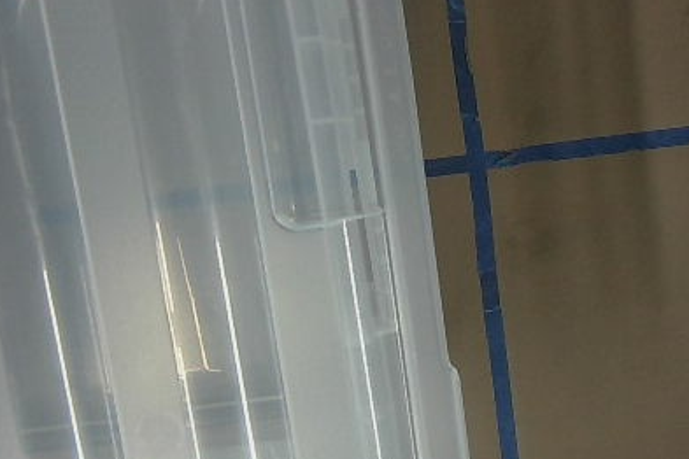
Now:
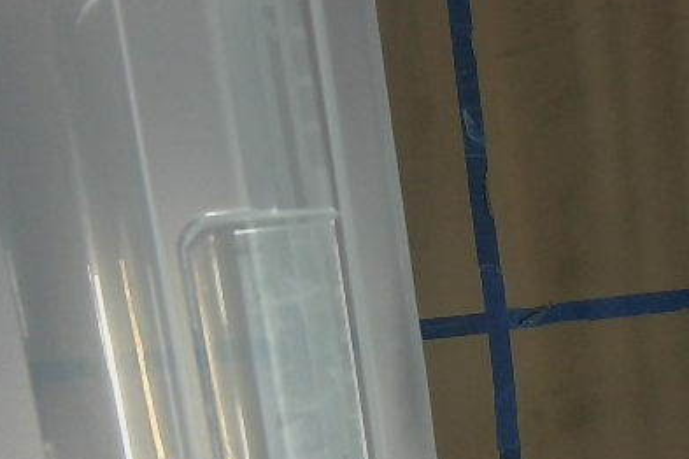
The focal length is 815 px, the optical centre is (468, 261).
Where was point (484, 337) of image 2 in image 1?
[466, 175]
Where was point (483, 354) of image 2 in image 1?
[465, 190]
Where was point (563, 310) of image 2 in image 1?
[531, 152]
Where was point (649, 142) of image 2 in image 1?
[600, 9]
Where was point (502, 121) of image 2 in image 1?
out of view
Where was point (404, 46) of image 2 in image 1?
out of view
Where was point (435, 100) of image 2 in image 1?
out of view
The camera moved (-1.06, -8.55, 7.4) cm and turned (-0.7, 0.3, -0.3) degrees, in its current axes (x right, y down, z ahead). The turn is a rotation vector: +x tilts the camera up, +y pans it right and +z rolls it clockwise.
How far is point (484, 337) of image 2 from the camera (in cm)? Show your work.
Same point in image 1: (466, 175)
Lens distortion: small
With the camera's turn undone = (466, 175) rotated by (0.7, -0.3, 0.3) degrees = (462, 165)
Disparity in y = 165 − 337 = -172 px
Pixels from centre = 165 − 261 = -96 px
Depth = (focal length × move down − pixels from centre × move ahead) ÷ disparity = (815 × (-8.55) − (-96) × 7.4) ÷ (-172) = (-6968.25 − (-710.4)) ÷ (-172) = -6257.85 ÷ (-172) = 36.4 cm
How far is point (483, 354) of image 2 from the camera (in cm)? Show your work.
Same point in image 1: (465, 190)
Lens distortion: small
With the camera's turn undone = (465, 190) rotated by (0.7, -0.3, 0.3) degrees = (461, 180)
Disparity in y = 180 − 354 = -174 px
Pixels from centre = 180 − 261 = -81 px
Depth = (focal length × move down − pixels from centre × move ahead) ÷ disparity = (815 × (-8.55) − (-81) × 7.4) ÷ (-174) = (-6968.25 − (-599.4)) ÷ (-174) = -6368.85 ÷ (-174) = 36.6 cm
